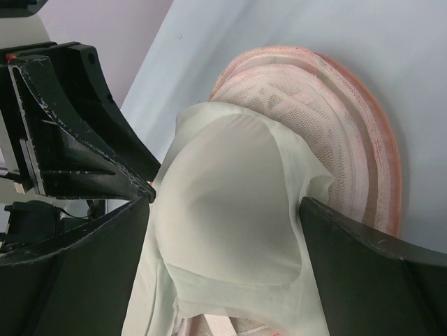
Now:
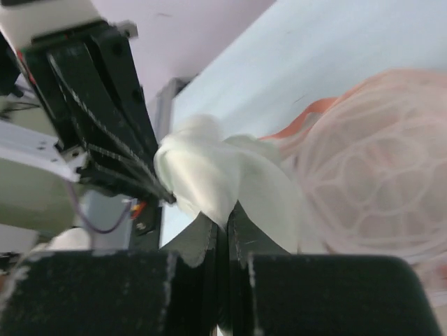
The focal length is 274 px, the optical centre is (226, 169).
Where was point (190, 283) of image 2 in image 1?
on the gripper
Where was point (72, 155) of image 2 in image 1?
moved
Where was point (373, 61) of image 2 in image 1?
[245, 44]
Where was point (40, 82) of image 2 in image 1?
moved
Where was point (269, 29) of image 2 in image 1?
[166, 39]
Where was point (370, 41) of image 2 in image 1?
[241, 23]
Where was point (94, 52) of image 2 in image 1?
moved
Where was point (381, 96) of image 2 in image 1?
[241, 84]
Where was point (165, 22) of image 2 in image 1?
hidden
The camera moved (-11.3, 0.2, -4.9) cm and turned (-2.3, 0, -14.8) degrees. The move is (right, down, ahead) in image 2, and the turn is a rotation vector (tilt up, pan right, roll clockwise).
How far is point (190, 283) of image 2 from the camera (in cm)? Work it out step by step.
Match in image 1: it moves with the camera, so can't triangulate
Depth ~ 4.6 cm
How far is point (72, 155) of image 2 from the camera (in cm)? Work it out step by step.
Match in image 1: it moved, so can't triangulate
Depth ~ 22.3 cm
